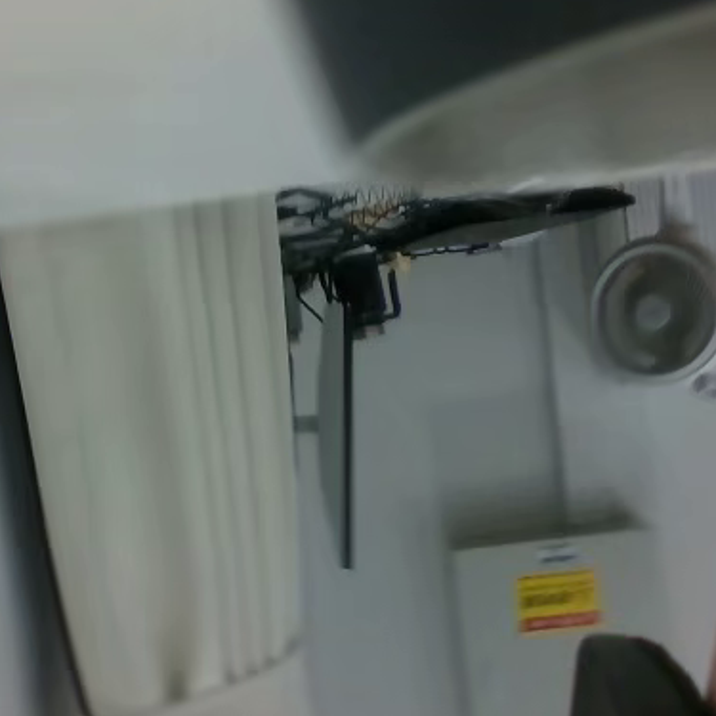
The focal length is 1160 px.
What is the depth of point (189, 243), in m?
0.715
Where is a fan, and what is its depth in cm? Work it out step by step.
Location: (663, 294)
Endpoints: (593, 314), (715, 261)
Size in the image = √((715 - 593)² + (314 - 261)²) = 133 px
True size ≈ 28.0 cm
Distance = focal length · true size / size in the image = 1160 · 28.0 / 133 = 244.2 cm
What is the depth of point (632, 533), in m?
2.960
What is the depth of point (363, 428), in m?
3.060
